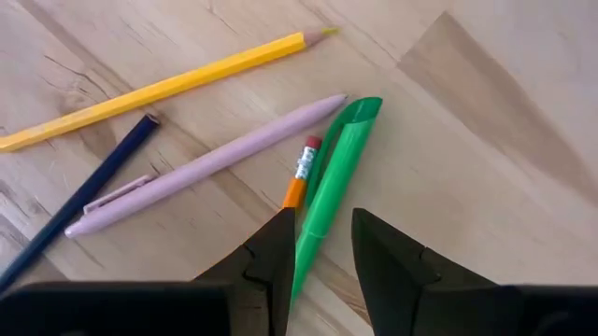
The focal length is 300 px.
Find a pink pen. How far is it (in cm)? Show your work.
Pixel: (148, 189)
Endpoints: (66, 230), (341, 94)
Span in the image = √((341 − 66)² + (230 − 94)²) = 307 px
Physical span ≈ 15.0 cm
Depth = focal length × physical span ÷ span in the image = 300 × 15.0 ÷ 307 = 14.7 cm
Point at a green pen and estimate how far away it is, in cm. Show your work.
Pixel: (353, 122)
Endpoints: (307, 187), (340, 202)
Span in the image = √((340 − 307)² + (202 − 187)²) = 36 px
Physical span ≈ 1.6 cm
Depth = focal length × physical span ÷ span in the image = 300 × 1.6 ÷ 36 = 13.3 cm
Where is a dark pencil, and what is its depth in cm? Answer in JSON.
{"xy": [140, 133], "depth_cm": 14.5}
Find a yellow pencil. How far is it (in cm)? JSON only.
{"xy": [297, 41], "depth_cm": 13.5}
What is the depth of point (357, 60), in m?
0.138
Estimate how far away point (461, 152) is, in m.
0.135
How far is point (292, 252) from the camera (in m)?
0.087
